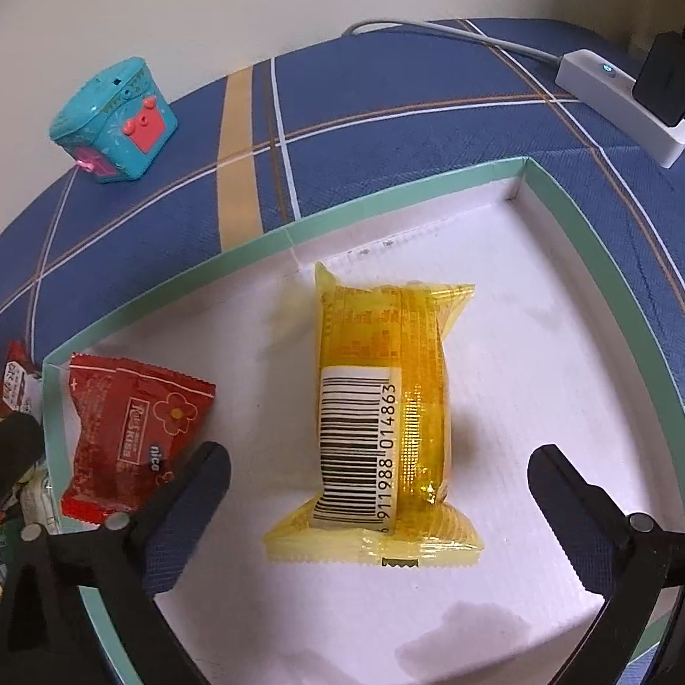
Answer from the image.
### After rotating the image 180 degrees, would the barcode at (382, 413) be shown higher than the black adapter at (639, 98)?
yes

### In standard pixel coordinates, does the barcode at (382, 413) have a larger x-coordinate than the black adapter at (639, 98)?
no

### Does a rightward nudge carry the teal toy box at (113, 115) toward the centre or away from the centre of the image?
toward the centre

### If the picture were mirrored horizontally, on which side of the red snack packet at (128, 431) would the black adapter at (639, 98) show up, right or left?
left

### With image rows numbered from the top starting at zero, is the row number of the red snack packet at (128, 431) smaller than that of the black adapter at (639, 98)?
no

